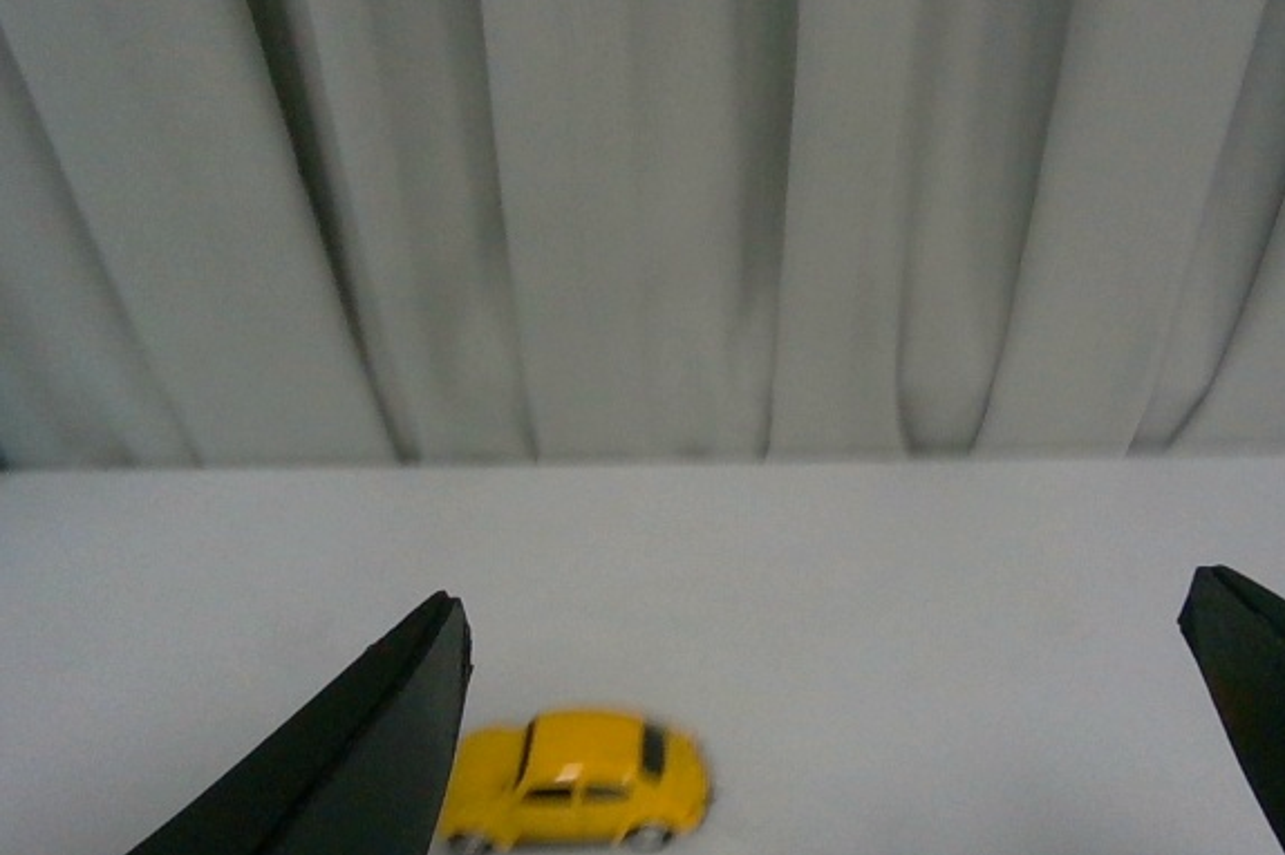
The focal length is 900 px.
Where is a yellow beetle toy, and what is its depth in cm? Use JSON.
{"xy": [578, 784], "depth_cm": 33.5}
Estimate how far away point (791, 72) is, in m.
0.417
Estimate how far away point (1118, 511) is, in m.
0.516
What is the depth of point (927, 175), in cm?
43.9
